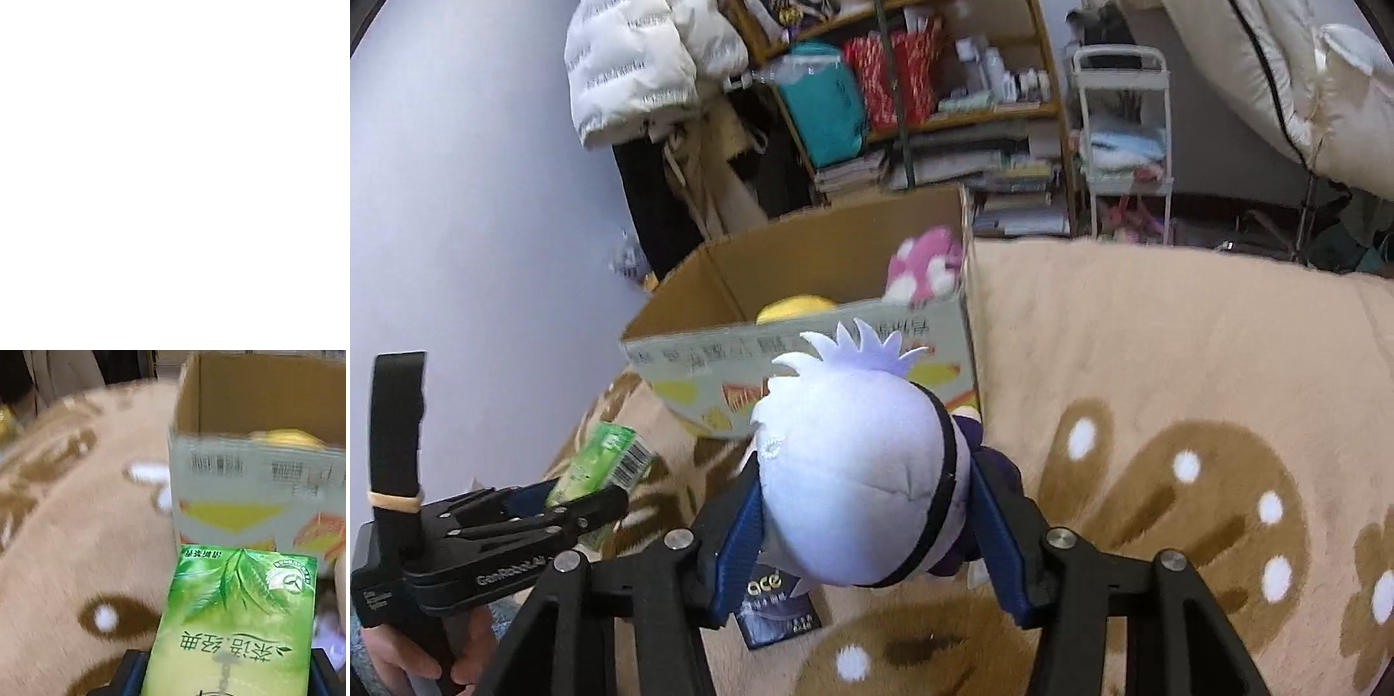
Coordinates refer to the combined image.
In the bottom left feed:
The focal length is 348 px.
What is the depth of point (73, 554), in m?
0.260
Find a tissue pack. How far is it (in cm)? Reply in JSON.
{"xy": [231, 646], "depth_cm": 10.5}
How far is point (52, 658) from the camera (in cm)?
21.3
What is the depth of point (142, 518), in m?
0.280
